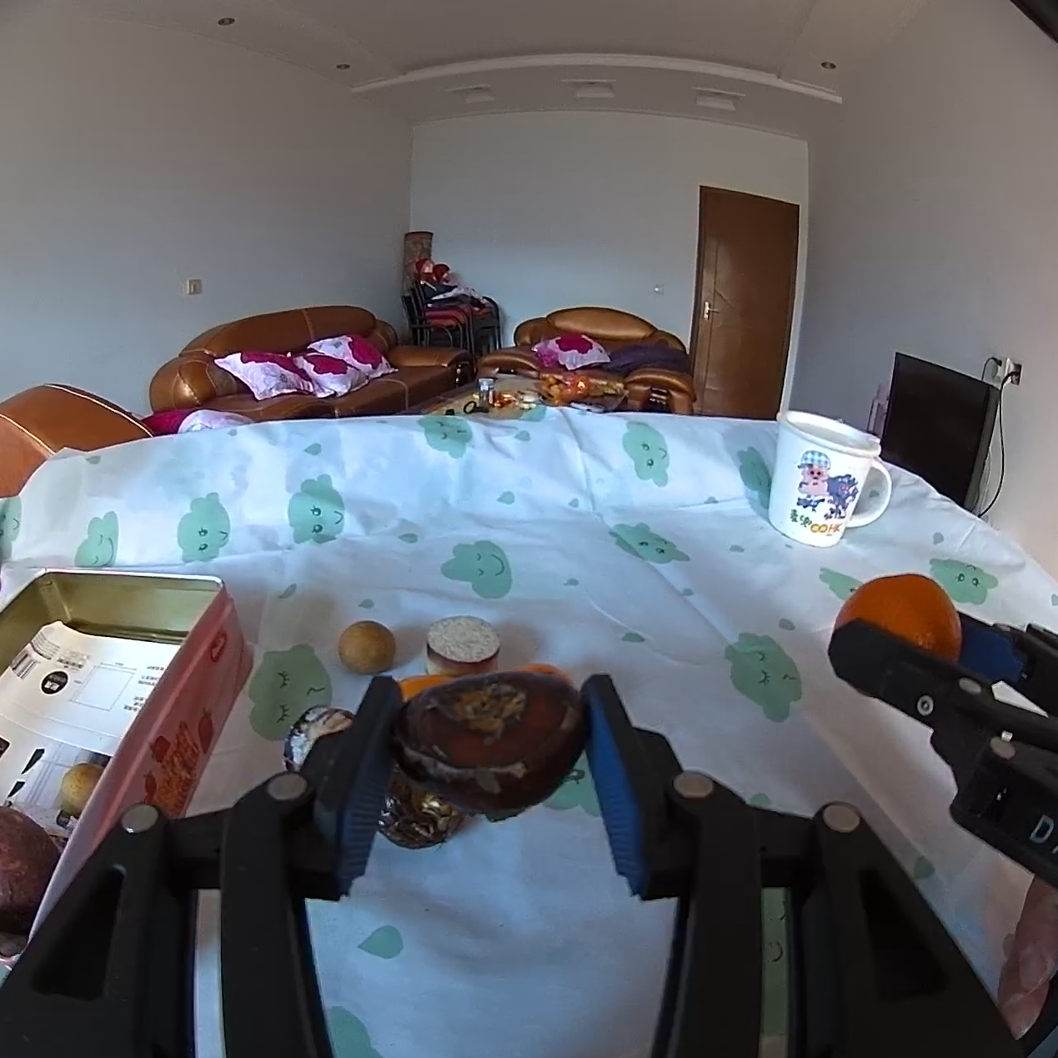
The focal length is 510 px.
How broad is the tan round fruit at (x=368, y=643)?
2.8 cm.
Tell me the distance from the viewpoint to the tan round fruit at (x=368, y=643).
23.6 cm.
